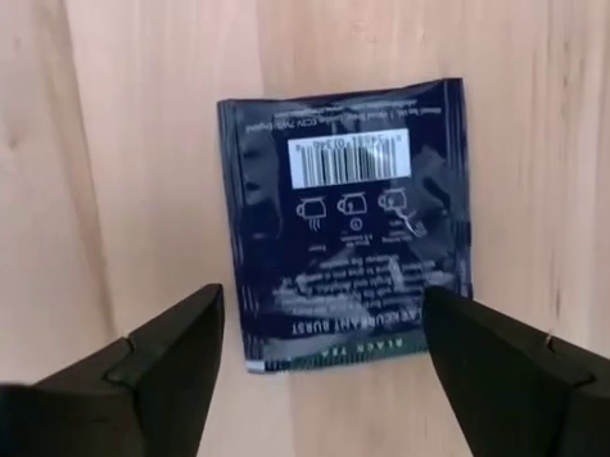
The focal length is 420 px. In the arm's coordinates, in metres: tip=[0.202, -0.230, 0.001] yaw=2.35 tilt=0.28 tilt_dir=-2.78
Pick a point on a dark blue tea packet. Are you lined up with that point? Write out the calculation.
Dark blue tea packet: pixel (343, 225)
Spot straight below the gripper: (324, 304)
Gap right in the image ~ 0.005 m
Gap up in the image ~ 0.022 m
Image right, in the arm's axes = (cos(yaw), sin(yaw)) = (cos(2.35), sin(2.35)) = (-0.703, 0.711)
Image up, in the arm's axes = (-sin(yaw), cos(yaw)) = (-0.711, -0.703)
Move = gap right * image right + gap up * image up = 0.005 * (-0.703, 0.711) + 0.022 * (-0.711, -0.703) = (-0.019, -0.012) m
New position = tip + move = (0.202, -0.230) + (-0.019, -0.012) = (0.183, -0.242) m
Distance to move = sqrt((-0.019)**2 + (-0.012)**2) = 0.022 m
Lined up (within 0.02 m)? 0.022 >= 0.02, so no
